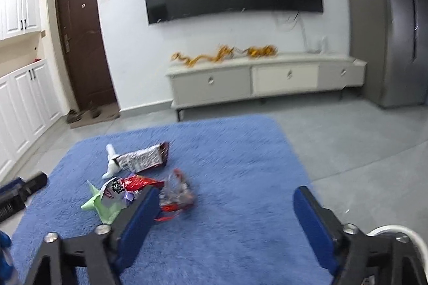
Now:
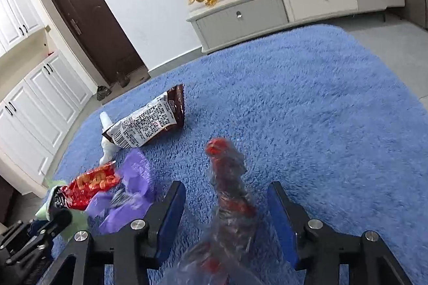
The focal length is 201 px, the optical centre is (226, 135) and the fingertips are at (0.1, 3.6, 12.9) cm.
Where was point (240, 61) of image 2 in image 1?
[203, 132]
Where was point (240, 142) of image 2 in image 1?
[196, 179]
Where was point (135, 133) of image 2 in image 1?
[136, 163]
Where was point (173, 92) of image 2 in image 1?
[162, 145]
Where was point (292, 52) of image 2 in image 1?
[236, 133]
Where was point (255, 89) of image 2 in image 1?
[209, 153]
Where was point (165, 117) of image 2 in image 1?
[157, 159]
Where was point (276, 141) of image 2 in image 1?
[214, 181]
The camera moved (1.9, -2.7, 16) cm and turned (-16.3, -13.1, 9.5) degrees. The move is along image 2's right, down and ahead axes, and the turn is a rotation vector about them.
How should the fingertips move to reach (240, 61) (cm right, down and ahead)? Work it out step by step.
Match in image 1: (203, 132)
Lens distortion: too large to triangulate
Estimated depth ≈ 26.3 cm
Right of the camera ≈ 1.9 cm
Down from the camera ≈ -10.2 cm
From the fingertips = (right, down, depth) - fingertips = (1.9, -10.2, 26.3) - (0.1, 3.6, 12.9) = (1.8, -13.8, 13.4) cm
Between the fingers? no
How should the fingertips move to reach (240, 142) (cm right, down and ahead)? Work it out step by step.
Match in image 1: (196, 179)
Lens distortion: too large to triangulate
Estimated depth ≈ 16.8 cm
Right of the camera = (x - centre x) · depth / focal length = (240 - 226) · 16.8 / 201 = 1.2 cm
Down from the camera = (y - centre y) · depth / focal length = (142 - 135) · 16.8 / 201 = 0.6 cm
From the fingertips = (right, down, depth) - fingertips = (1.2, 0.6, 16.8) - (0.1, 3.6, 12.9) = (1.1, -3.0, 3.9) cm
Between the fingers? no
